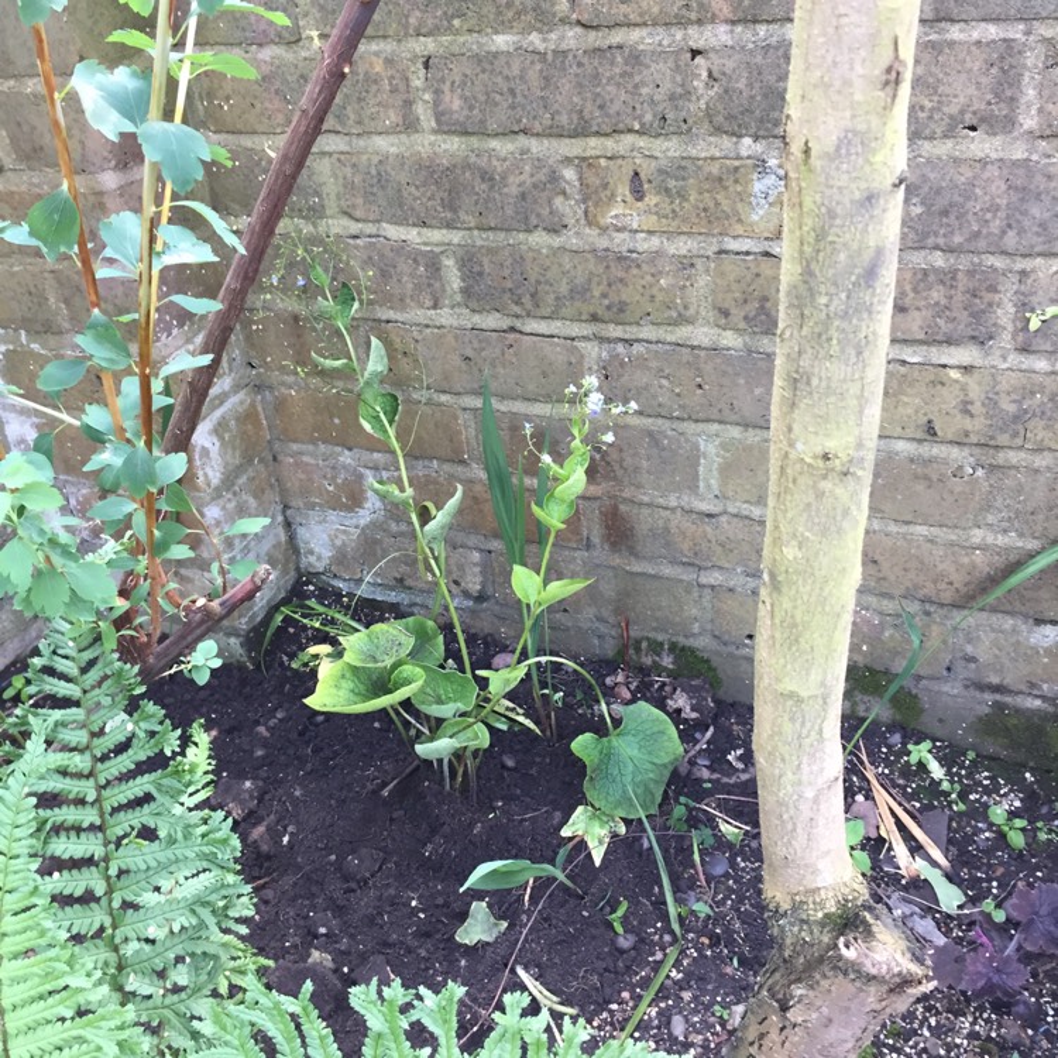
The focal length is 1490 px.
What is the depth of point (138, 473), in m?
0.914
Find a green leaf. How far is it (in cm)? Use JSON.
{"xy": [629, 762], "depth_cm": 115.4}
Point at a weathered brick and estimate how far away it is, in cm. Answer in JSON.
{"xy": [935, 96], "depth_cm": 99.9}
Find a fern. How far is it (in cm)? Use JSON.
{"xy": [134, 842], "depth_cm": 91.1}
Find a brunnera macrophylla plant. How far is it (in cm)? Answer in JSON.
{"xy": [416, 641], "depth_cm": 118.7}
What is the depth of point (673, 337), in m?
1.142
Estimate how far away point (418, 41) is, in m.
1.091
